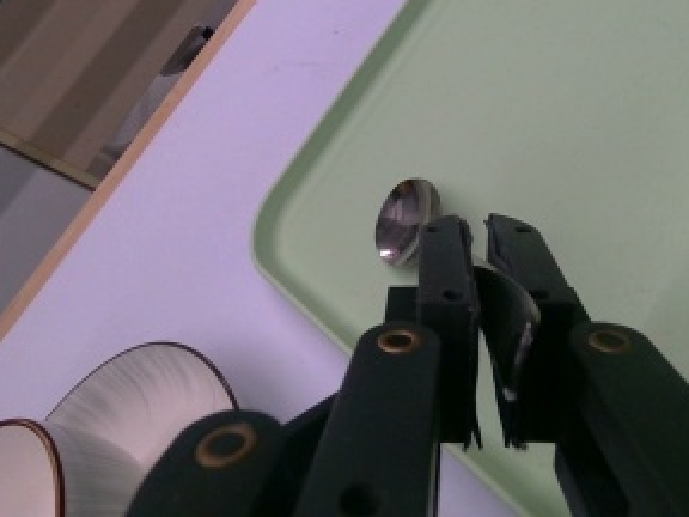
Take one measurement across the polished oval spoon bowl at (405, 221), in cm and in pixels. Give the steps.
Physical size ≈ 3.6 cm
Opposite edges: (381, 260), (426, 181)
Size in pixels = √((426 − 381)² + (260 − 181)²) = 91 px
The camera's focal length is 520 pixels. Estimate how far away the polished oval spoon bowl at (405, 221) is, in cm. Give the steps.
Distance from the camera = focal length × physical size / size in pixels = 520 × 3.6 / 91 = 20.6 cm
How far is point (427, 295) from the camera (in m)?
0.082
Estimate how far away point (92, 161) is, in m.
1.285
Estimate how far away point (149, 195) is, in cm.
36.3
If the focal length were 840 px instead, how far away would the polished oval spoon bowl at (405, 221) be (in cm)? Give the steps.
Distance from the camera = focal length × physical size / size in pixels = 840 × 3.6 / 91 = 33.2 cm
